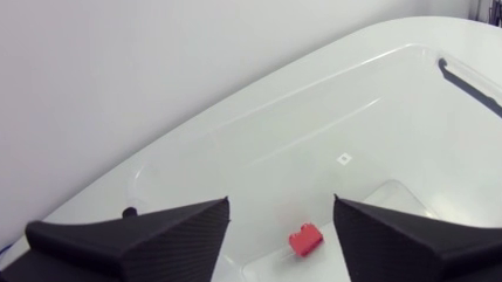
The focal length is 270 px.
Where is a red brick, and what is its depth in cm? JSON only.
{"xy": [305, 240], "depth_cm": 25.3}
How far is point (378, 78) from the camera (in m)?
0.22
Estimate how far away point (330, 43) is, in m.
0.61
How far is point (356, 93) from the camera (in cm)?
21.5
